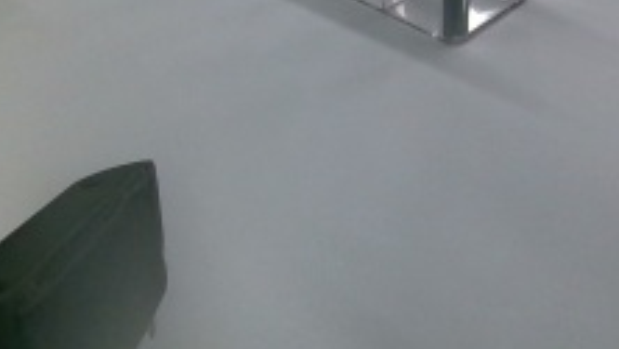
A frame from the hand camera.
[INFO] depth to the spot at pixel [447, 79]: 24.3 cm.
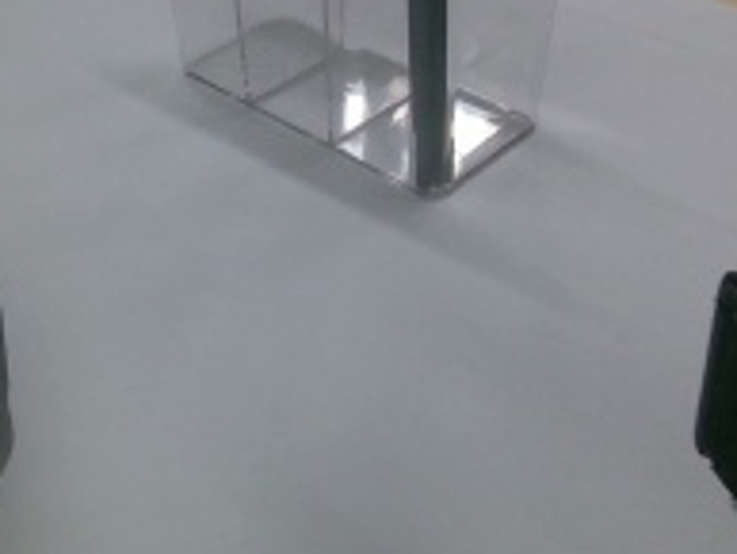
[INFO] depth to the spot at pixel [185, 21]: 29.6 cm.
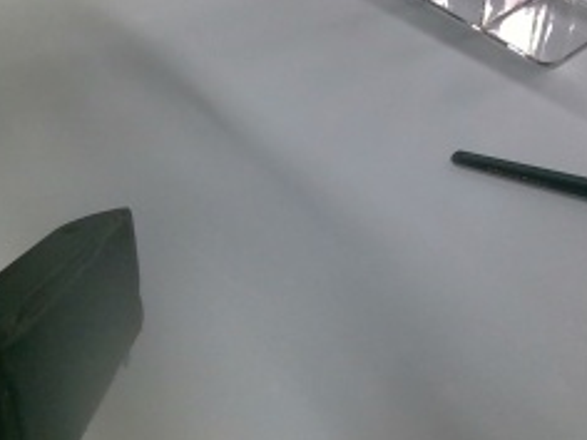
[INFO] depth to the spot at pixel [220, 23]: 30.2 cm.
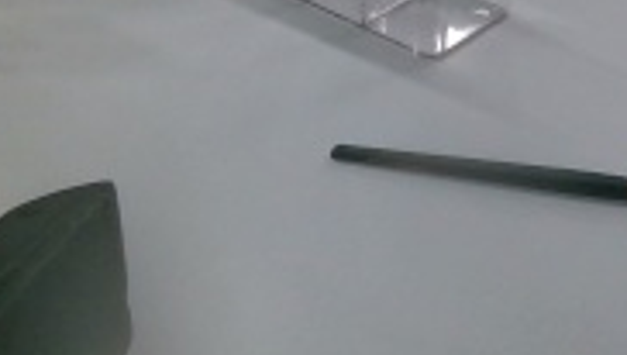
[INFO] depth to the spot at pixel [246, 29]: 35.4 cm.
